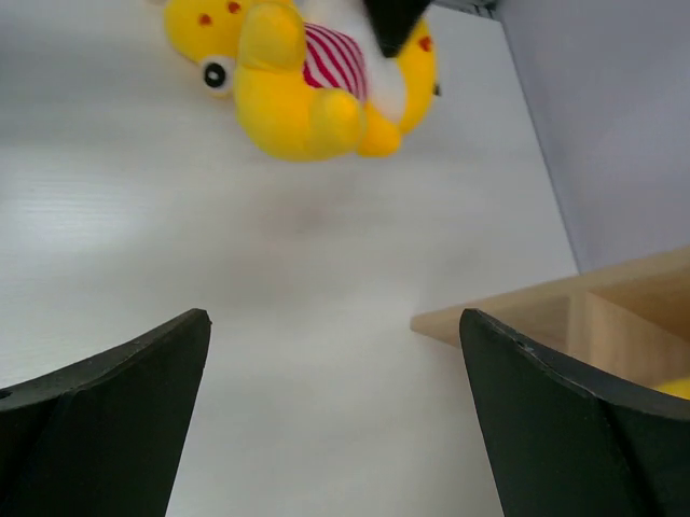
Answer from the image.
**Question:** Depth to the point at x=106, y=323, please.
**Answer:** 34.1cm

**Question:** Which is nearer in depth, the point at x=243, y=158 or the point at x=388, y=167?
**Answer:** The point at x=243, y=158

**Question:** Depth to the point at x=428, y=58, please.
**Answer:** 30.3cm

